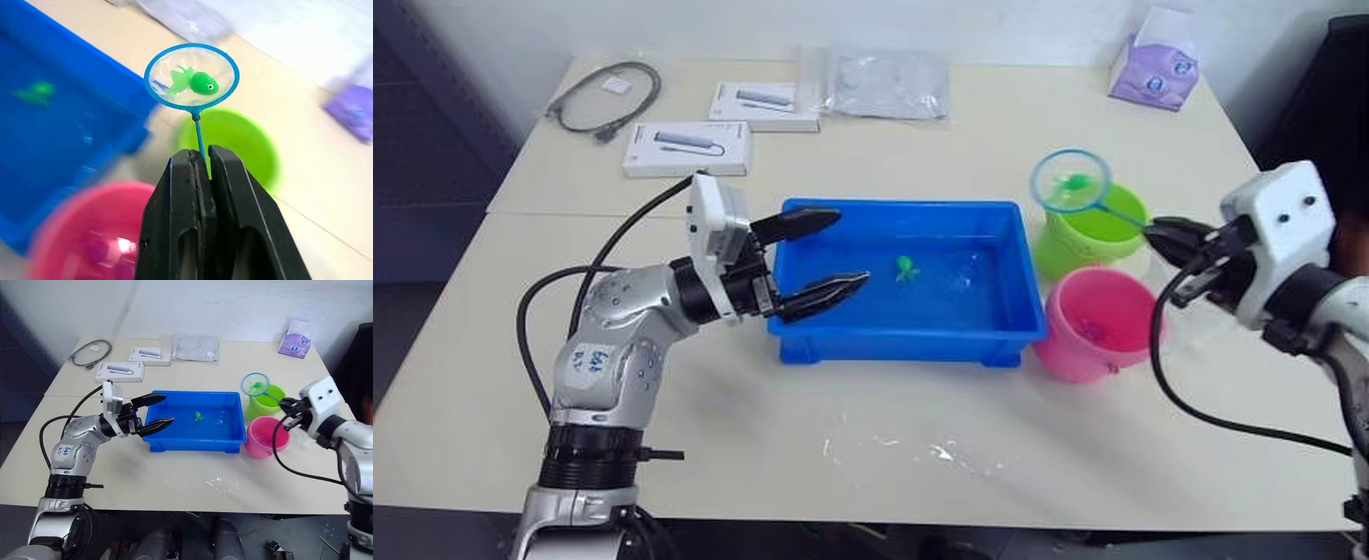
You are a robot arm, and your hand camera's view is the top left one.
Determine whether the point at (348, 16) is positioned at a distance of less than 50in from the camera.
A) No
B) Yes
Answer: B) Yes
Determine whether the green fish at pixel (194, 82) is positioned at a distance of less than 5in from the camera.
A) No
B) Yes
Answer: A) No
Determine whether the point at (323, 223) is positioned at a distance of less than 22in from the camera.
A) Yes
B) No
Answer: A) Yes
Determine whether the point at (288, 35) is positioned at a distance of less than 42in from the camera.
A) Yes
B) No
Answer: A) Yes
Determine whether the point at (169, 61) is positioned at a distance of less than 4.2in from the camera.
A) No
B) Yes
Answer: A) No
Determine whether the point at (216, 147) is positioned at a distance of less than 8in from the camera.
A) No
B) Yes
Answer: B) Yes
